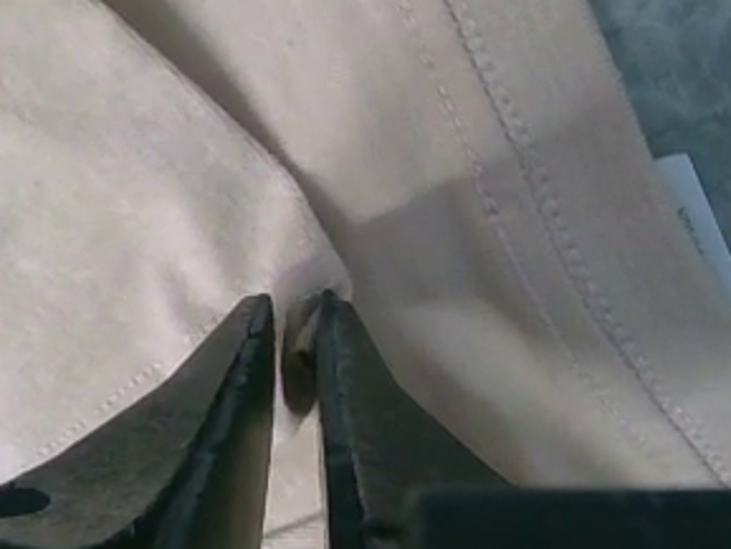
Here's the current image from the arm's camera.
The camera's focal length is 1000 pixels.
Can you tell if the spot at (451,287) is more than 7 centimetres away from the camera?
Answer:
yes
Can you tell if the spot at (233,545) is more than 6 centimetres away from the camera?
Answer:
yes
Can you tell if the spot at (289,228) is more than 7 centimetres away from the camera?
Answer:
yes
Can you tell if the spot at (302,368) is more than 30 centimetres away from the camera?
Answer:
no
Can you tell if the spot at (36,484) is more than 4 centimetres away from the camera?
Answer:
yes
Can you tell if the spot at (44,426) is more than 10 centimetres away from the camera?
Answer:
yes
